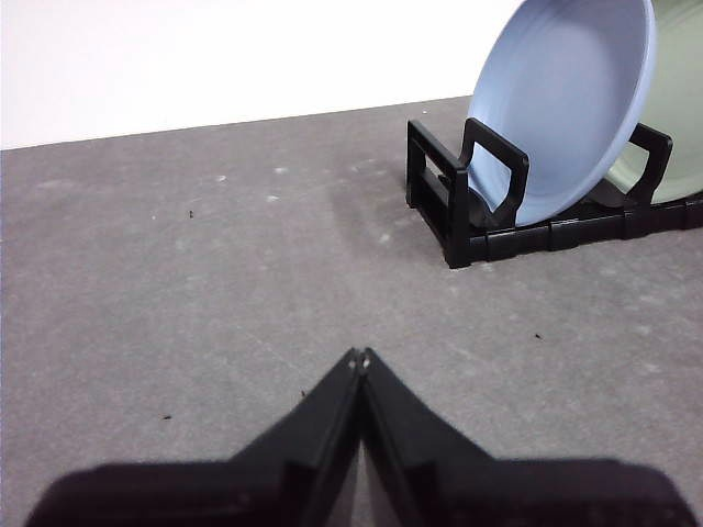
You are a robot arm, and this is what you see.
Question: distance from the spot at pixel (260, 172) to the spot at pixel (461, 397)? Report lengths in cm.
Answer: 36.4

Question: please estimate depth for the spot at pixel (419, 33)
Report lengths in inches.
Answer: 27.9

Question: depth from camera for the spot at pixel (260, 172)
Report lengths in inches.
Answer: 21.5

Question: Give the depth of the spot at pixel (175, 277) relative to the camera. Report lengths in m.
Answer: 0.380

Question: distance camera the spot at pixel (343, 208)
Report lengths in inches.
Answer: 18.4

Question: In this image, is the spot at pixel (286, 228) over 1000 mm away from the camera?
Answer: No

